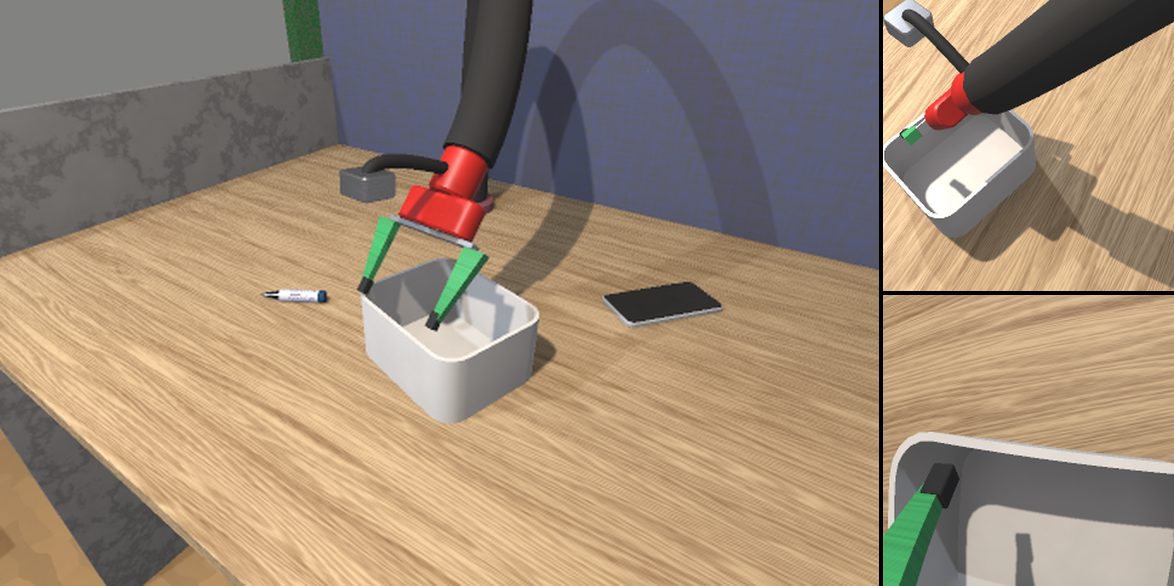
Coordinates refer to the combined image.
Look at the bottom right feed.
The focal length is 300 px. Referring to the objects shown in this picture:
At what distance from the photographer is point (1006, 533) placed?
0.229m

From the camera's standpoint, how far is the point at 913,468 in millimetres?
177

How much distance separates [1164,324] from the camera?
0.665ft

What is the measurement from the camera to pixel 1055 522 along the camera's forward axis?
8.59 inches

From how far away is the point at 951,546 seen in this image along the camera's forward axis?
0.230 meters

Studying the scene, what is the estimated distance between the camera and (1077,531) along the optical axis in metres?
0.213

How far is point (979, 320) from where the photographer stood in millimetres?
246
